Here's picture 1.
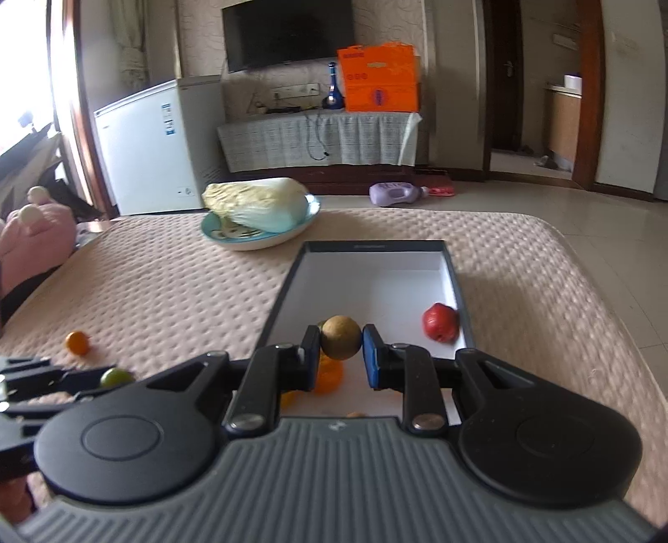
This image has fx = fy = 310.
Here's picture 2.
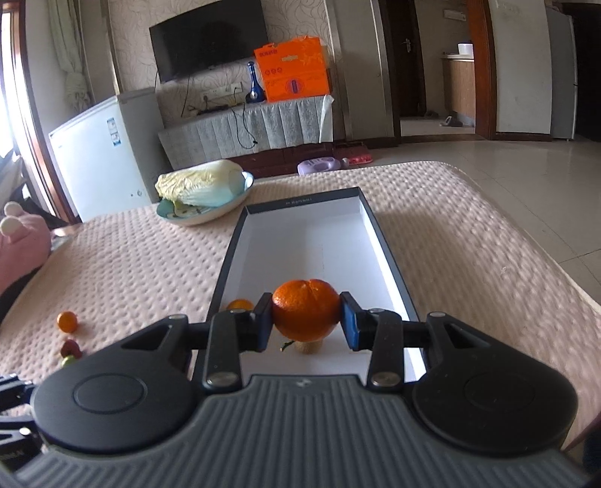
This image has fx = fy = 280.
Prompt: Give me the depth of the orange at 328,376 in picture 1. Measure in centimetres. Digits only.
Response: 22.3

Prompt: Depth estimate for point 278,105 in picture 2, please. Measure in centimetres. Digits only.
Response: 159.6

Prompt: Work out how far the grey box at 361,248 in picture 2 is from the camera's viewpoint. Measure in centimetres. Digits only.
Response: 33.9

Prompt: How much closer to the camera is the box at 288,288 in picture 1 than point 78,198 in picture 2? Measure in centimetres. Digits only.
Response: 136.7

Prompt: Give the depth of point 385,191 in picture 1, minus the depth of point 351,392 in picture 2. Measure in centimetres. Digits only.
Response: 159.2

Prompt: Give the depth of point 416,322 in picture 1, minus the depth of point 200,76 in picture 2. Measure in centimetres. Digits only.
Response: -154.6

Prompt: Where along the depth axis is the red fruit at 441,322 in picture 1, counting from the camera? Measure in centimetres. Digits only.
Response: 26.1

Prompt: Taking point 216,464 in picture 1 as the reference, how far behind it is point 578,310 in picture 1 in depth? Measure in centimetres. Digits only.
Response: 23.1

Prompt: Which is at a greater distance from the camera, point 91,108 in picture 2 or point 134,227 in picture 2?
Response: point 91,108 in picture 2

